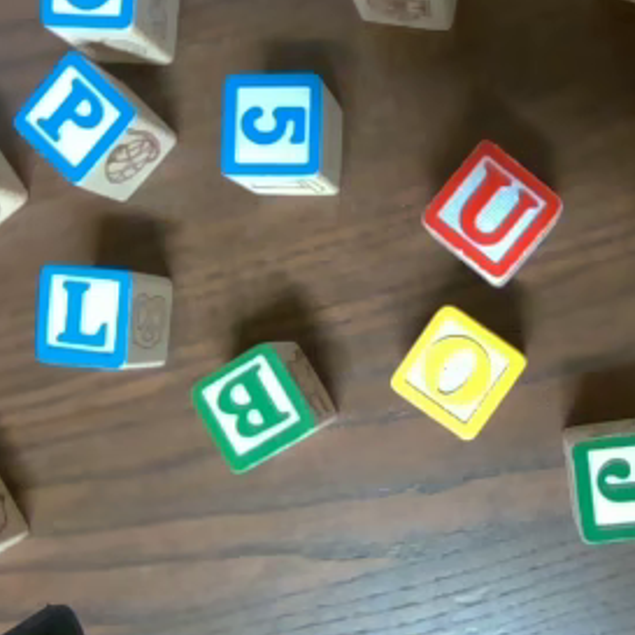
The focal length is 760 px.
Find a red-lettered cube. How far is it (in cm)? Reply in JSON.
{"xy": [489, 217], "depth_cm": 21.7}
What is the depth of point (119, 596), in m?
0.267
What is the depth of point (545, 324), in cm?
24.7
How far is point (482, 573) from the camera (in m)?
0.253
